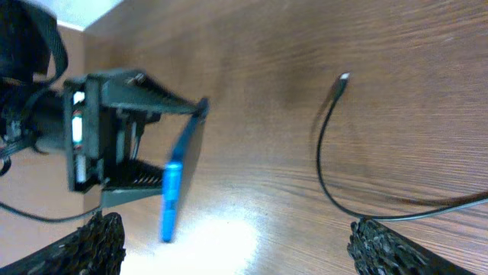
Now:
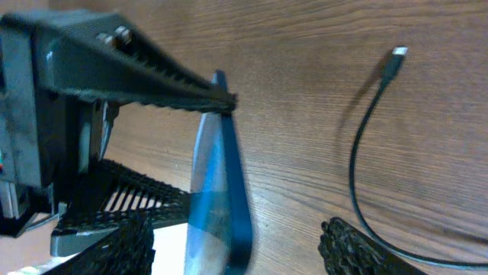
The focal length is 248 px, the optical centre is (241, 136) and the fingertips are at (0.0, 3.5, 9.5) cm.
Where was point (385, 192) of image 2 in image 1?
[346, 176]
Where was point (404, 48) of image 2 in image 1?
[347, 74]
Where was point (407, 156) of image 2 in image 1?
[357, 148]
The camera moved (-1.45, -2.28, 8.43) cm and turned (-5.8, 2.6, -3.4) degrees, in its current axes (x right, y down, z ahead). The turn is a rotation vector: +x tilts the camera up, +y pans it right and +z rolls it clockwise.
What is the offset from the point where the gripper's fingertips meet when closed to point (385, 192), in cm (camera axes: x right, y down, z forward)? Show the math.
Match in image 1: (346, 176)
Lens distortion: small
With the camera's turn undone = (346, 176) rotated by (5.8, -2.6, 3.4) degrees = (330, 156)
Disparity in x = 330 - 385 = -55 px
Pixels from centre = 330 - 241 = 89 px
Depth = (focal length · move right - pixels from centre · move ahead) / disparity = (248 · (-1.45) - 89 · 8.43) / (-55) = (-359.6 - 750.27) / (-55) = -1109.87 / (-55) = 20.2 cm
Right of the camera = (x - centre x) · depth / focal length = (385 - 241) · 20.2 / 248 = 11.7 cm
Down from the camera = (y - centre y) · depth / focal length = (192 - 136) · 20.2 / 248 = 4.6 cm
From the fingertips = (right, down, depth) - fingertips = (11.7, 4.6, 20.2) - (0.0, 3.5, 9.5) = (11.7, 1.1, 10.7) cm
If I closed now, would that point be between the fingertips? no
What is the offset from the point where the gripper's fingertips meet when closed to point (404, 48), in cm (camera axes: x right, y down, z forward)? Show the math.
Match in image 1: (347, 74)
Lens distortion: small
With the camera's turn undone = (347, 74) rotated by (5.8, -2.6, 3.4) degrees = (341, 54)
Disparity in x = 341 - 404 = -63 px
Pixels from centre = 341 - 241 = 100 px
Depth = (focal length · move right - pixels from centre · move ahead) / disparity = (248 · (-1.45) - 100 · 8.43) / (-63) = (-359.6 - 843) / (-63) = -1202.6 / (-63) = 19.1 cm
Right of the camera = (x - centre x) · depth / focal length = (404 - 241) · 19.1 / 248 = 12.6 cm
Down from the camera = (y - centre y) · depth / focal length = (48 - 136) · 19.1 / 248 = -6.8 cm
From the fingertips = (right, down, depth) - fingertips = (12.6, -6.8, 19.1) - (0.0, 3.5, 9.5) = (12.6, -10.3, 9.6) cm
If I closed now, would that point be between the fingertips? no
